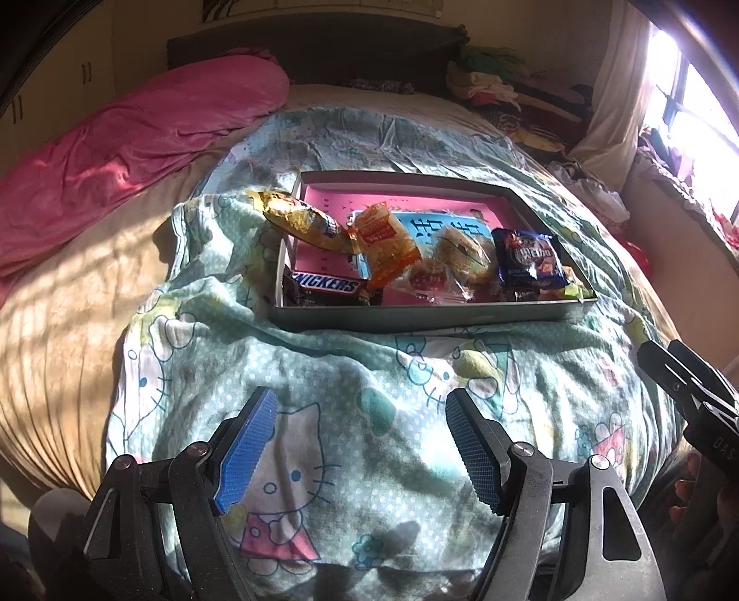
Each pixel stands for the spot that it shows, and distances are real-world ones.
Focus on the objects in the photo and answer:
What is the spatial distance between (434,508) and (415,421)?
0.06 metres

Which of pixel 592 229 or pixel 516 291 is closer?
pixel 516 291

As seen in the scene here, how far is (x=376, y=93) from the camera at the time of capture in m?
1.20

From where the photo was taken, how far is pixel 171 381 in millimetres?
172

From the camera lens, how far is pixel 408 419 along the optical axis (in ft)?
0.52

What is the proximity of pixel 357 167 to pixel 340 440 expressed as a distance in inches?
15.98

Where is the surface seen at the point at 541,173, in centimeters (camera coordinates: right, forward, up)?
(47.1, 58.1, 37.9)

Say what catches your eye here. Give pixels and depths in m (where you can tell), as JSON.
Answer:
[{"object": "dark blue cookie pack", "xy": [528, 260], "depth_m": 0.218}, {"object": "yellow packet", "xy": [300, 220], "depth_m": 0.225}, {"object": "orange packet", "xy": [387, 248], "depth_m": 0.209}, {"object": "pink duvet", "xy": [139, 134]}, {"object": "shallow grey box", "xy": [415, 318], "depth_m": 0.200}]

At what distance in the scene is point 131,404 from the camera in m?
0.15

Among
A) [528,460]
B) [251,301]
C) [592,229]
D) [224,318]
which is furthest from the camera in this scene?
[592,229]

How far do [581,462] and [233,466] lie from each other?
245mm

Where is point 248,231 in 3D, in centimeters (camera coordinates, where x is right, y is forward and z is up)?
(-12.1, 27.3, 8.9)

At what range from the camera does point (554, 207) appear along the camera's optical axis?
0.43 meters

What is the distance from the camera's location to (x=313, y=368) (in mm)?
173

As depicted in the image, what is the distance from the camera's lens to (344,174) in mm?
331

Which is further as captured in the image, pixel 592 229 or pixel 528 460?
pixel 592 229

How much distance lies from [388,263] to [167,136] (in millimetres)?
562

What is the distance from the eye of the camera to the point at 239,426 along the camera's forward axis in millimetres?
84
